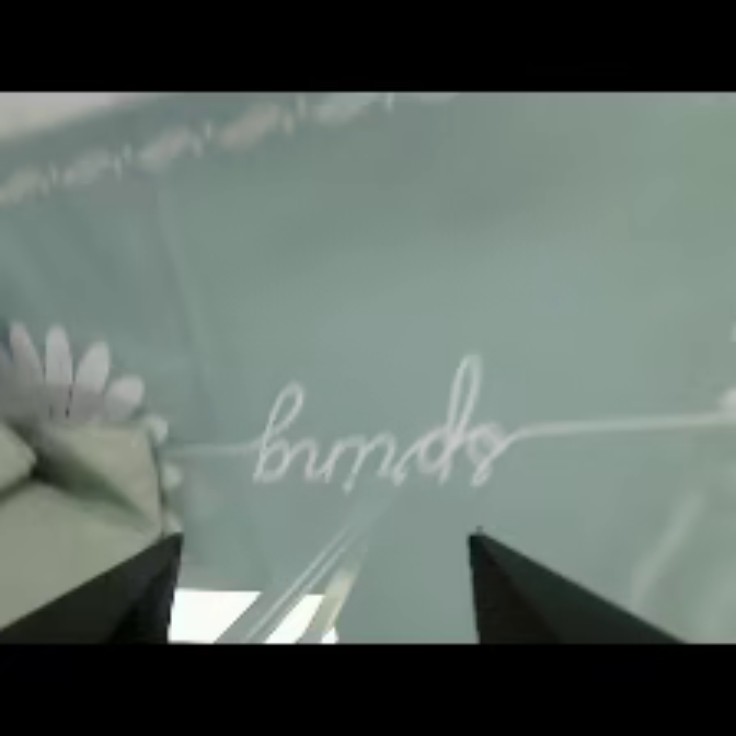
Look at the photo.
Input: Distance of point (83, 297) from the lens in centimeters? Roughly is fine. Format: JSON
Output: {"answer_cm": 30}
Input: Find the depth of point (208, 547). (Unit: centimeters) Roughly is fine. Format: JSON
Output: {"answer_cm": 32}
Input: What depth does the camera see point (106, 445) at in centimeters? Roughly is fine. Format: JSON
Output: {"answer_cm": 32}
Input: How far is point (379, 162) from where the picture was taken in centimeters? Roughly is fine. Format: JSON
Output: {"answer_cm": 24}
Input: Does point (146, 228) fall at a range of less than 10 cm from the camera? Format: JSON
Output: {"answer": false}
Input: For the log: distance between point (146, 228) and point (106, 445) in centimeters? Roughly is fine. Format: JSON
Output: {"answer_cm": 9}
